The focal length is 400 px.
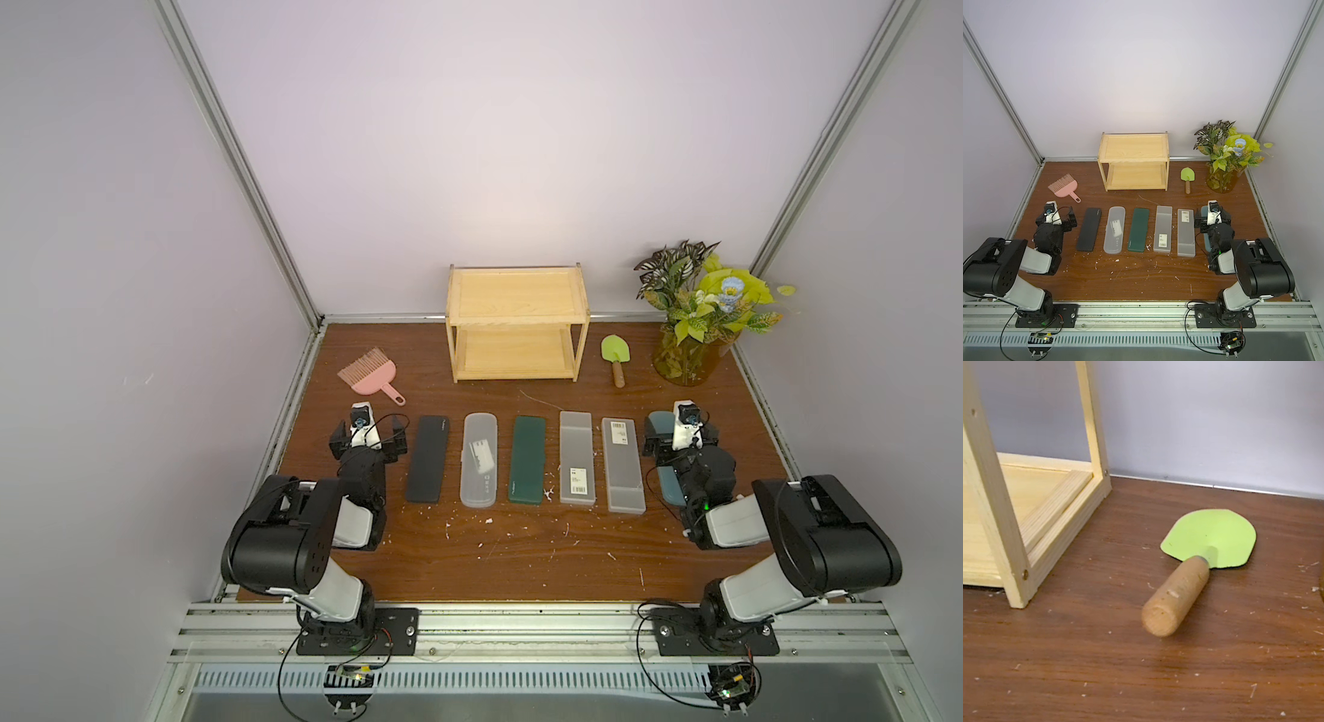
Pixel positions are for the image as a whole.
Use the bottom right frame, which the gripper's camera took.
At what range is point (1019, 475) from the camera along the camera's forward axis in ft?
1.400

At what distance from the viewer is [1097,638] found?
288mm

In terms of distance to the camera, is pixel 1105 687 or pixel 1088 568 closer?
pixel 1105 687

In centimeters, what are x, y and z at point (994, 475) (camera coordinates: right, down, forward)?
(-7.7, -3.2, 26.8)

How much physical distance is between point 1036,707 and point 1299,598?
0.648 ft

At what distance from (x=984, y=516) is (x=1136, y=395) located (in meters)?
0.251

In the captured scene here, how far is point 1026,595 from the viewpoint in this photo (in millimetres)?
316

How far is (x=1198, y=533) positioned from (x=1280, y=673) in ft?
0.535

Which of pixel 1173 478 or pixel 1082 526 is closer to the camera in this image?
pixel 1082 526

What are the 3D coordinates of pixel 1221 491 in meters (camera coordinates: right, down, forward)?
(0.092, -0.053, 0.466)

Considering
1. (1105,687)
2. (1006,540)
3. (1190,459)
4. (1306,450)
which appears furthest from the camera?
(1190,459)

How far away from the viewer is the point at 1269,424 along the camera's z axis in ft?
1.443

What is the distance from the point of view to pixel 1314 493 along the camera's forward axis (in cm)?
45.2

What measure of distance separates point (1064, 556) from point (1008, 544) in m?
0.089

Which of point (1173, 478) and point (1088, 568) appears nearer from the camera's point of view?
point (1088, 568)

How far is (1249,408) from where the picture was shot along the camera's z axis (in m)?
0.439

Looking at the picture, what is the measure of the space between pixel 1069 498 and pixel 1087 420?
0.213 feet

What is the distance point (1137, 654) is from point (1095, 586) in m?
0.080

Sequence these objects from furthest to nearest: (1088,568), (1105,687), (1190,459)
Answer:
(1190,459) → (1088,568) → (1105,687)

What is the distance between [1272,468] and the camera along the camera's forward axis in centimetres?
45.7

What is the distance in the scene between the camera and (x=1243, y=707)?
0.224 meters

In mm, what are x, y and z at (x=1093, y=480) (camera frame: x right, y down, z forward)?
(-40, -52, 423)

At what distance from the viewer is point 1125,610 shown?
1.017 feet
